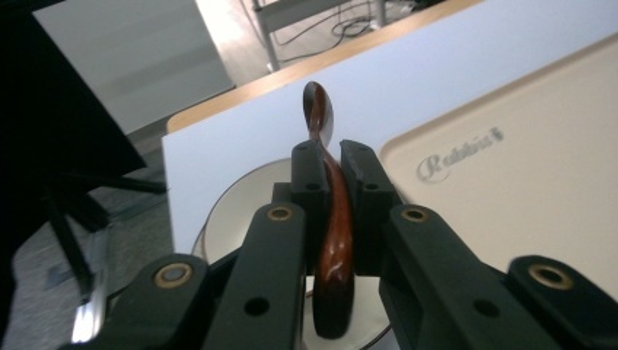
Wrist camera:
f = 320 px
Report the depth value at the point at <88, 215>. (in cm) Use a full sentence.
The distance from the camera to the point at <88, 215> is 127.6cm.
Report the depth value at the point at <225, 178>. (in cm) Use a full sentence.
The distance from the camera to the point at <225, 178> is 37.0cm.
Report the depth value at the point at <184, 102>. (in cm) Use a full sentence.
The distance from the camera to the point at <184, 102> is 180.0cm.
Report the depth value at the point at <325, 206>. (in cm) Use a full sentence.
The distance from the camera to the point at <325, 206> is 8.6cm.
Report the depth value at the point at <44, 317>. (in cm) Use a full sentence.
The distance from the camera to the point at <44, 317> is 108.4cm.
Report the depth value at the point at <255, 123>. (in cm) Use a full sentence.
The distance from the camera to the point at <255, 123> is 43.8cm.
